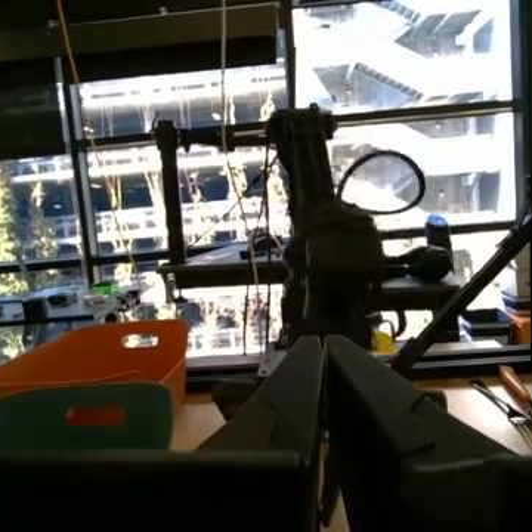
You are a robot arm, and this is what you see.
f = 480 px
The forward distance from the fingertips along the tool axis to the green plastic bin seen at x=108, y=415 is 295 millimetres.
I need to move sideways to line up with the green plastic bin, and the move is 174 millimetres left.
Seen from the wrist camera, the green plastic bin sits off the gripper axis vertically, at 239 millimetres down.
